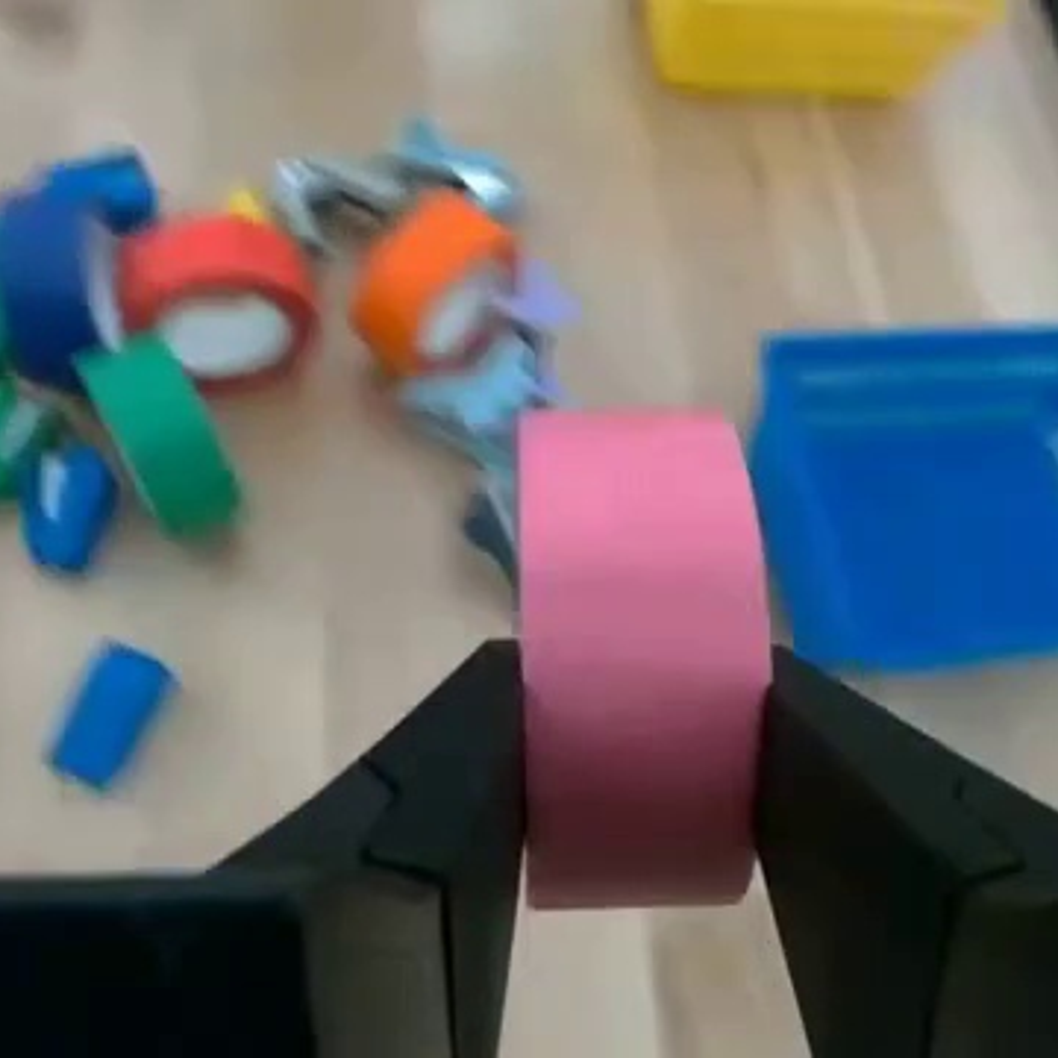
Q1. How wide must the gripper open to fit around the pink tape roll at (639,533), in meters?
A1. Measured across, the pink tape roll at (639,533) comes to 0.024 meters.

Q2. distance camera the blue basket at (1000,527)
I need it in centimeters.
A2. The blue basket at (1000,527) appears at a camera distance of 36.7 centimeters.

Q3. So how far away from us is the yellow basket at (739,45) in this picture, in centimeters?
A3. The yellow basket at (739,45) is at a depth of 40.9 centimeters.

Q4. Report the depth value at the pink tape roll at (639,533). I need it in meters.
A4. In camera coordinates, the pink tape roll at (639,533) has a depth of 0.098 meters.

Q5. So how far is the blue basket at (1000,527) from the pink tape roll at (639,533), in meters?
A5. Straight-line distance, the blue basket at (1000,527) to the pink tape roll at (639,533): 0.314 meters.

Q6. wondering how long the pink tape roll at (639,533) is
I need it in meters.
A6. The span of the pink tape roll at (639,533) along its longest direction is 0.054 meters.

